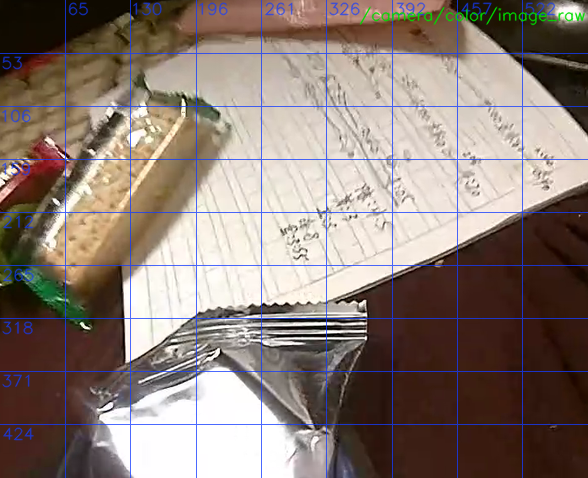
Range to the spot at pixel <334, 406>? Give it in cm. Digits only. 11.3
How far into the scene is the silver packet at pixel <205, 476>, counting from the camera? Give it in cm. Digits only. 10.0
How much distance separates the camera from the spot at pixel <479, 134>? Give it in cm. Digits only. 18.0
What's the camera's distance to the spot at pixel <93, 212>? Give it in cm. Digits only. 19.7
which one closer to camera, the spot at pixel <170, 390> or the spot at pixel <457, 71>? spot at pixel <170, 390>
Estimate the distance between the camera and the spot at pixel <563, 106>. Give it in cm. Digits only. 17.6
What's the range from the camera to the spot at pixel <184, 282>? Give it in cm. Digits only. 18.4
